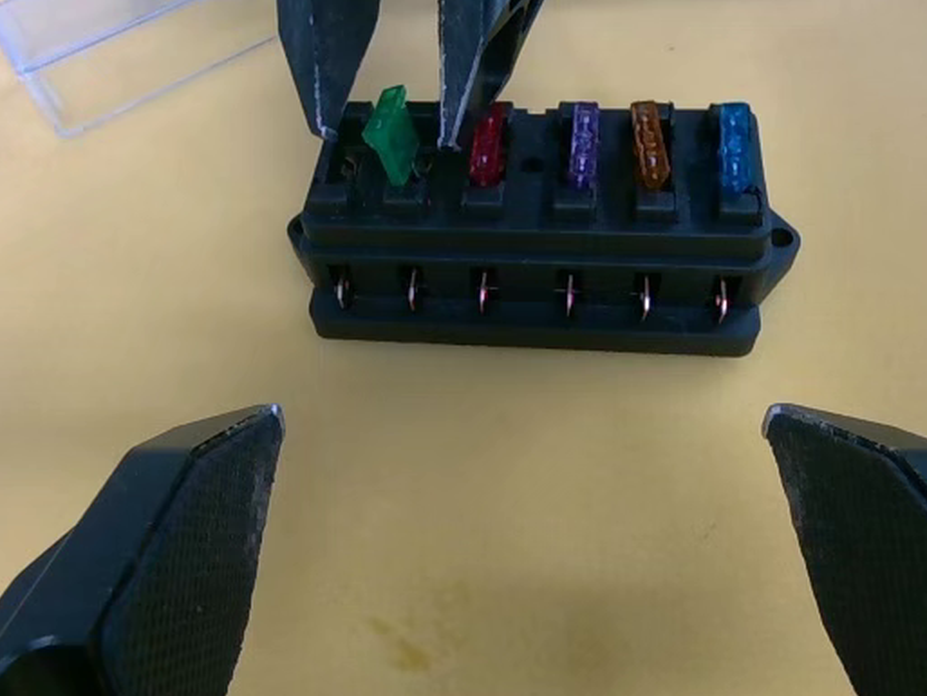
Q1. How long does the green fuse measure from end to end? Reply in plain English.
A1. Around 18 mm long.

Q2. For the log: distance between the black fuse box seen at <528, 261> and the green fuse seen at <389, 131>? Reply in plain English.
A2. 36 mm or so.

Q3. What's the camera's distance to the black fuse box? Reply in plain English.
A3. 140 mm, roughly.

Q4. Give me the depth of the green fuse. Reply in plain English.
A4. That's 135 mm.

